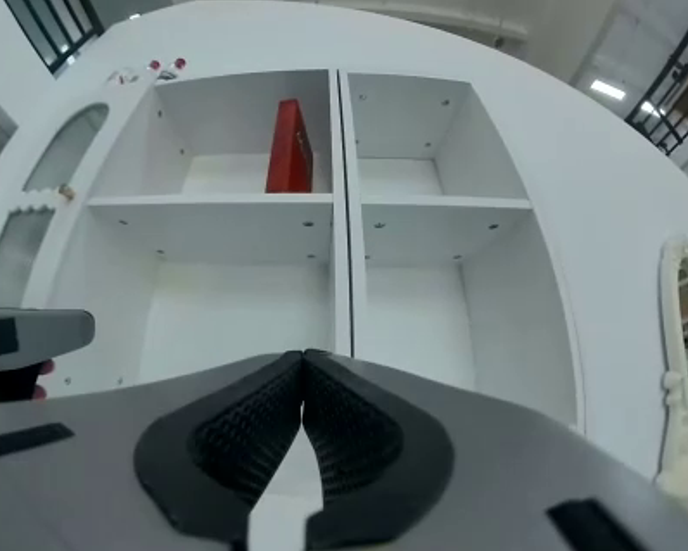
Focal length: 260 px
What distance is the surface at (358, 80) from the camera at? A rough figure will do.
Approximately 42 cm
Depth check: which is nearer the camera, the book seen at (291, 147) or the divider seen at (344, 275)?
The divider
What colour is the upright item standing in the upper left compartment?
It is red.
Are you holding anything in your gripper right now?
No, my gripper's fingertips are closed together with no object visible between them.
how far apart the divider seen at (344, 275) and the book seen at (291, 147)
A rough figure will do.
Approximately 24 cm
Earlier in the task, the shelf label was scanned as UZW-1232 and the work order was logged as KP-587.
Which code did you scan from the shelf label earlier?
The shelf label code was UZW-1232.
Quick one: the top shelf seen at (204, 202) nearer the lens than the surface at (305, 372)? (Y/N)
N
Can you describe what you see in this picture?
I see my closed black and grey gripper in front of a white shelving unit that is mostly empty except for a red, book-like item in the upper left compartment, with white walls and ceiling lights around it.
